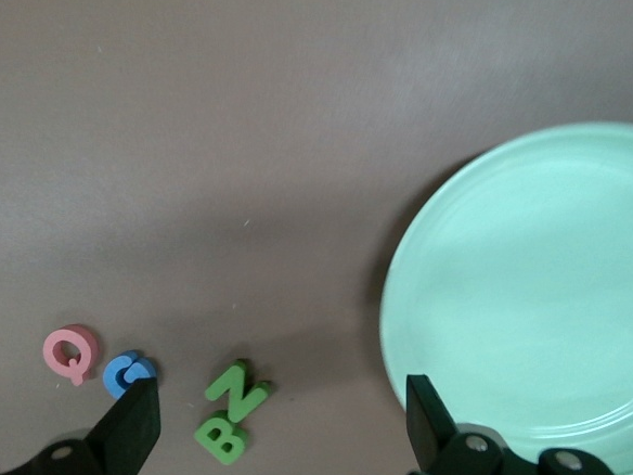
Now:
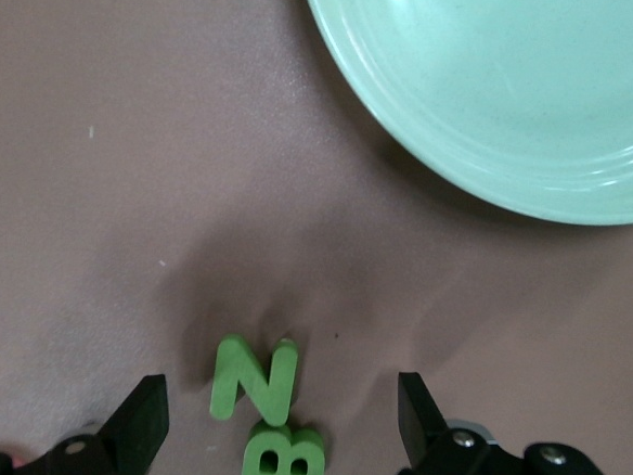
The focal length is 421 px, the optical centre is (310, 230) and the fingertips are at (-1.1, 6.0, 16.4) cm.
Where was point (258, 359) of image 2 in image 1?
[245, 384]
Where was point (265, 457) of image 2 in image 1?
[214, 430]
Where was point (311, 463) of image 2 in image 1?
[234, 449]
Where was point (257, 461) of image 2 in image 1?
[209, 429]
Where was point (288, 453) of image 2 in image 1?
[226, 437]
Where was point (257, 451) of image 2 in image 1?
[212, 425]
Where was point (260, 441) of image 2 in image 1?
[217, 422]
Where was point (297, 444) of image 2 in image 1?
[234, 435]
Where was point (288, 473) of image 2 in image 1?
[220, 446]
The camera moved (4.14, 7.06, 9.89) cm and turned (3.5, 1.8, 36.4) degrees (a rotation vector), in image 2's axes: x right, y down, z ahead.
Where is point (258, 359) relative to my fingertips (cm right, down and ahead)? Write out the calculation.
In image 1: (245, 384)
Lens distortion: small
With the camera's turn undone = (245, 384) rotated by (-3.5, -1.8, -36.4) degrees = (346, 426)
Shift in x = 346 - 258 = 88 px
Pixels from centre = 346 - 310 = 36 px
Depth = (focal length * move right - pixels from centre * move ahead) / shift = (421 * 4.14 - 36 * 9.89) / 88 = (1742.94 - 356.04) / 88 = 1386.9 / 88 = 15.8 cm
Right of the camera = (x - centre x) * depth / focal length = (258 - 310) * 15.8 / 421 = -2.0 cm
Down from the camera = (y - centre y) * depth / focal length = (359 - 230) * 15.8 / 421 = 4.8 cm
Offset = (right, down, depth) - fingertips = (-2.0, 4.8, 15.8) - (-1.1, 6.0, 16.4) = (-0.9, -1.2, -0.6) cm
Between the fingers? maybe
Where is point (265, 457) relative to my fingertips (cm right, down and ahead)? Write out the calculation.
In image 1: (214, 430)
Lens distortion: small
With the camera's turn undone = (214, 430) rotated by (-3.5, -1.8, -36.4) degrees = (348, 485)
Shift in x = 348 - 265 = 83 px
Pixels from centre = 348 - 310 = 38 px
Depth = (focal length * move right - pixels from centre * move ahead) / shift = (421 * 4.14 - 38 * 9.89) / 83 = (1742.94 - 375.82) / 83 = 1367.12 / 83 = 16.5 cm
Right of the camera = (x - centre x) * depth / focal length = (265 - 310) * 16.5 / 421 = -1.8 cm
Down from the camera = (y - centre y) * depth / focal length = (457 - 230) * 16.5 / 421 = 8.9 cm
Offset = (right, down, depth) - fingertips = (-1.8, 8.9, 16.5) - (-1.1, 6.0, 16.4) = (-0.7, 2.9, 0.1) cm
Between the fingers? no
